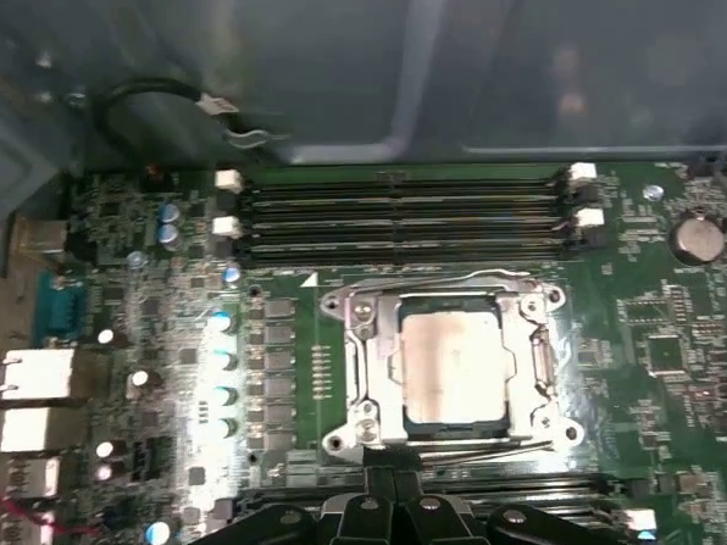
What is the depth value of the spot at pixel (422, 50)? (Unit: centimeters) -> The spot at pixel (422, 50) sits about 15 centimeters away.
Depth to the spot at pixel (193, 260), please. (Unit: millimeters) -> The camera is 207 millimeters from the spot at pixel (193, 260).
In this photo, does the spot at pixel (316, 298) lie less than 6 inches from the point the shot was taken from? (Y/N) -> N
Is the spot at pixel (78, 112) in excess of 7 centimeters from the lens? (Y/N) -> Y
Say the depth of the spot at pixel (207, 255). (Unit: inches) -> Depth: 8 inches.
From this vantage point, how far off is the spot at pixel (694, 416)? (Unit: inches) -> Around 8 inches.
